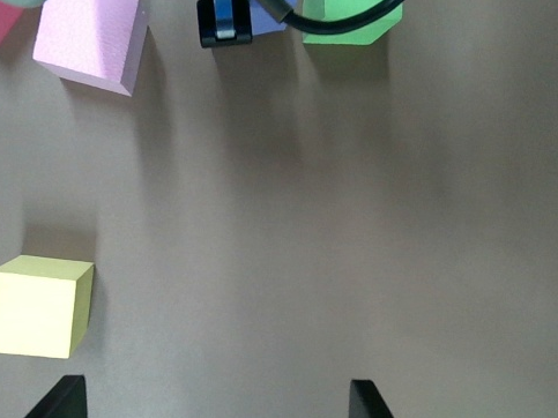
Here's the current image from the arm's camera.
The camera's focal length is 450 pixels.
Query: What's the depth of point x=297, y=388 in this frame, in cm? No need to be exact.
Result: 42
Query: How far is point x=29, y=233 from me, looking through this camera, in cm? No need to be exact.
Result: 36
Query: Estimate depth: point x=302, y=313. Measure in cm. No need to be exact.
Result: 41
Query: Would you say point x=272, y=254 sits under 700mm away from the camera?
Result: yes
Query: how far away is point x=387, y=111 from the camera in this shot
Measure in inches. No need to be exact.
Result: 16
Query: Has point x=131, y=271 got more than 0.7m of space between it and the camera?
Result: no
